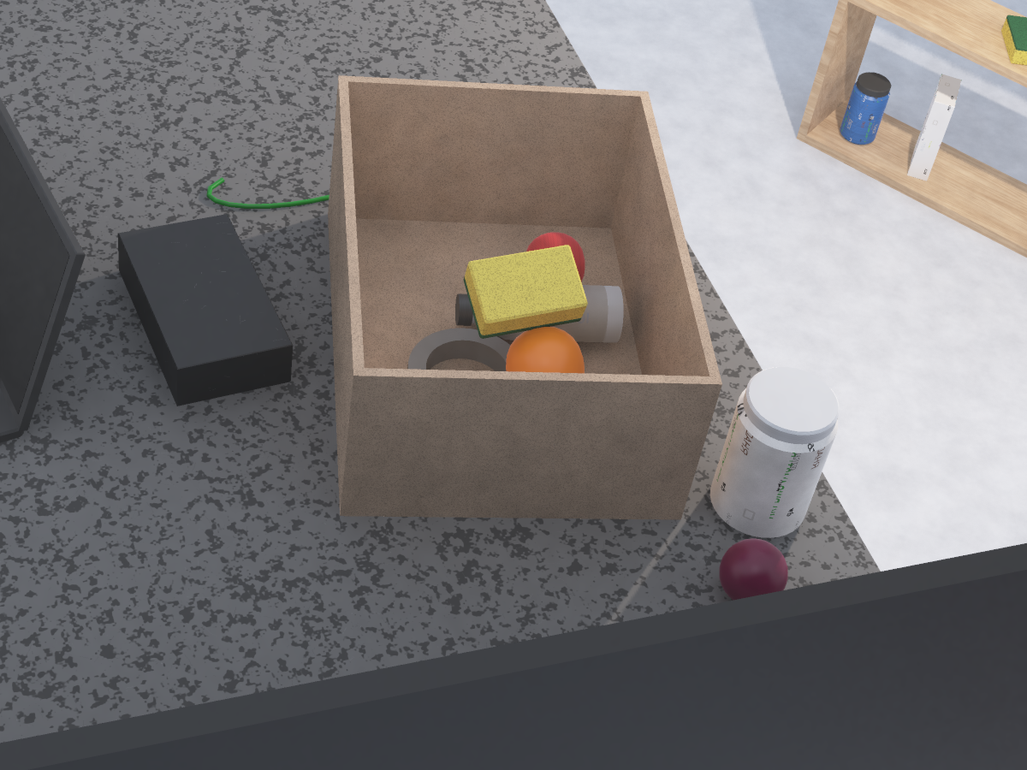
Question: Calculate the distance from the ball located at (752, 569) to the sponge located at (525, 291). Reply in plain English.
Answer: Between the ball located at (752, 569) and the sponge located at (525, 291), the distance is 0.31 meters.

Question: Okay, pixel (742, 328) versus the sponge located at (525, 291): which one's closer to the camera? Reply in plain English.
Answer: Depth-wise, of pixel (742, 328) and the sponge located at (525, 291), the nearer is the sponge located at (525, 291).

Question: Find the distance between the ball located at (752, 569) and the camera. Reply in plain English.
Answer: The ball located at (752, 569) sits 1.47 meters from the camera.

Question: I'd like the distance from the camera to the jar located at (774, 452). Reply in plain English.
Answer: From the look of it, the jar located at (774, 452) is 1.48 meters from the camera.

Question: Depth of pixel (594, 105) from the viewer? Reply in plain English.
Answer: From the look of it, pixel (594, 105) is 1.72 meters from the camera.

Question: Tell me how far into the scene the box located at (204, 309) sits, measured from the camera. Reply in plain English.
Answer: The distance between the lens and the box located at (204, 309) is 1.60 meters.

